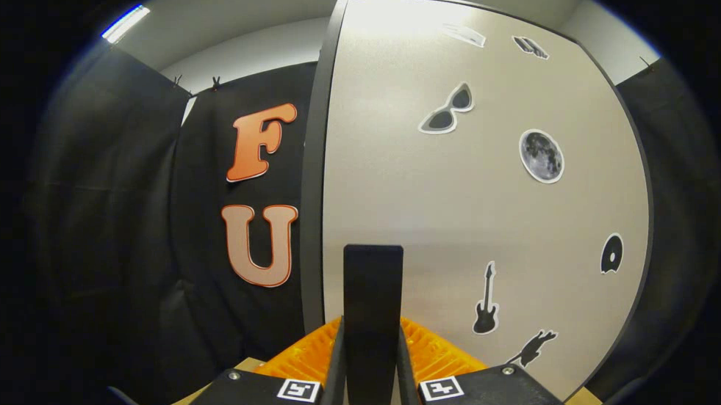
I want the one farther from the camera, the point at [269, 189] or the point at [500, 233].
point at [269, 189]
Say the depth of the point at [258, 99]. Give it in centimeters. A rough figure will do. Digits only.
84
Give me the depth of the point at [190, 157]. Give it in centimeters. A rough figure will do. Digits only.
81
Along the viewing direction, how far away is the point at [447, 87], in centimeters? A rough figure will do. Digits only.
16
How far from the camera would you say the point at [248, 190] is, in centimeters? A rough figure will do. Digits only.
74
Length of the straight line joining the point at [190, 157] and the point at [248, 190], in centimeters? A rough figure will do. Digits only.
39
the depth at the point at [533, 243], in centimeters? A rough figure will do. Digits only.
14
